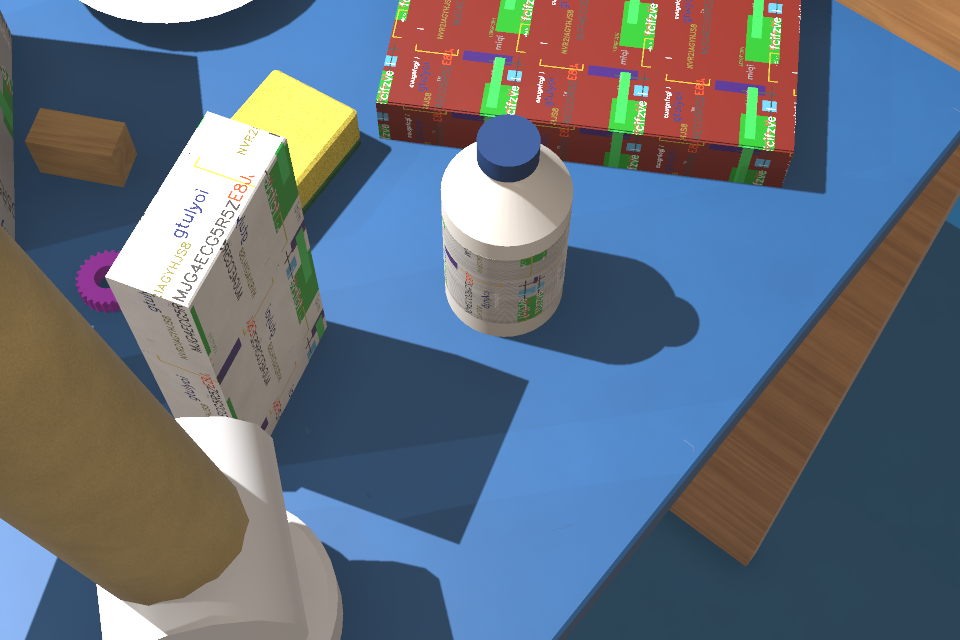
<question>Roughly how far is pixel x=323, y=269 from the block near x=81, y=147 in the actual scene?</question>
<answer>152 millimeters</answer>
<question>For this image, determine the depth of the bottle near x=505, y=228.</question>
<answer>639 millimeters</answer>
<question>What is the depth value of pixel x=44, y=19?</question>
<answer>831 millimeters</answer>
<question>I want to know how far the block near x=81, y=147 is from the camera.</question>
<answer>748 millimeters</answer>
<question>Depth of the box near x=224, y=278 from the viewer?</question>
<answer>562 millimeters</answer>
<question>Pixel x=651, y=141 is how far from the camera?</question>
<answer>751 millimeters</answer>
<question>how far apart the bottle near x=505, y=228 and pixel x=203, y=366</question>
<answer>157 millimeters</answer>
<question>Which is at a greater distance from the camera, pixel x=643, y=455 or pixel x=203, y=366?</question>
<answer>pixel x=643, y=455</answer>
